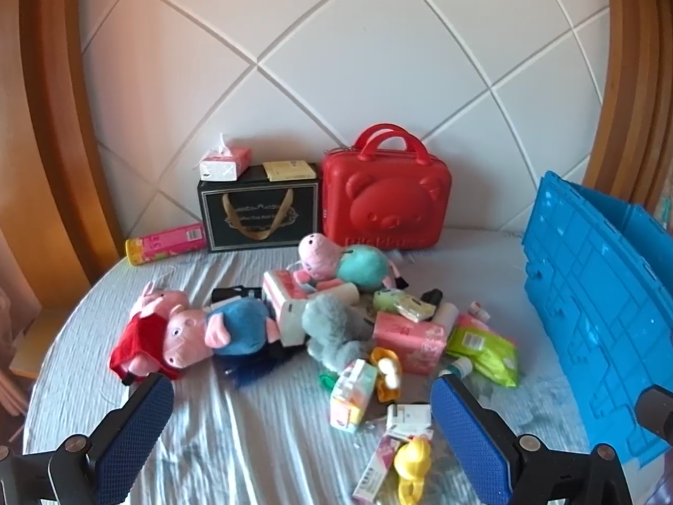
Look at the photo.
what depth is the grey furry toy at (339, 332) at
44.7 cm.
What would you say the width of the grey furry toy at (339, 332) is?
11.4 cm.
